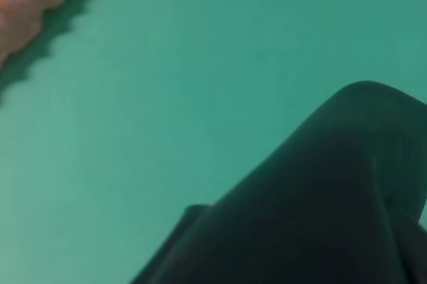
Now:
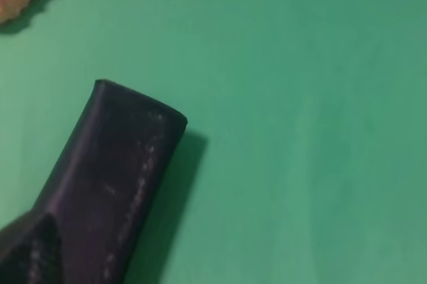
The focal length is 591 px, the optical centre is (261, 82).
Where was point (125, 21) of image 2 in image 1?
[146, 117]
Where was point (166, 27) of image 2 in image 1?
[210, 140]
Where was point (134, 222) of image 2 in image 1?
out of view
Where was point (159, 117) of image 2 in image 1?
out of view
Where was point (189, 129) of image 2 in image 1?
out of view
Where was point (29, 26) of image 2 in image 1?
out of view
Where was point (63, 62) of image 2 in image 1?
[38, 188]
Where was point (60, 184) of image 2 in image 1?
out of view
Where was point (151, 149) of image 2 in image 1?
out of view
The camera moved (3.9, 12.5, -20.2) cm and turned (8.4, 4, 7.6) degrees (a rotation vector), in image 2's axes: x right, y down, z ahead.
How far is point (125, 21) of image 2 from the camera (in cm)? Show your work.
Match in image 1: (146, 117)
Lens distortion: small
Corrected for the turn = (146, 117) rotated by (-8.4, -4, -7.6) degrees = (111, 225)
Parallax in y = 225 - 21 = 204 px
Pixels from centre = 225 - 82 = 143 px
Depth = (focal length * move down - pixels from centre * move ahead) / parallax = (591 * 12.5 - 143 * (-20.2)) / 204 = (7387.5 - (-2888.6)) / 204 = 10276.1 / 204 = 50.4 cm
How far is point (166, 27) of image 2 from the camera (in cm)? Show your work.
Match in image 1: (210, 140)
Lens distortion: small
Corrected for the turn = (210, 140) rotated by (-8.4, -4, -7.6) degrees = (181, 239)
Parallax in y = 239 - 27 = 212 px
Pixels from centre = 239 - 82 = 157 px
Depth = (focal length * move down - pixels from centre * move ahead) / parallax = (591 * 12.5 - 157 * (-20.2)) / 212 = (7387.5 - (-3171.4)) / 212 = 10558.9 / 212 = 49.8 cm
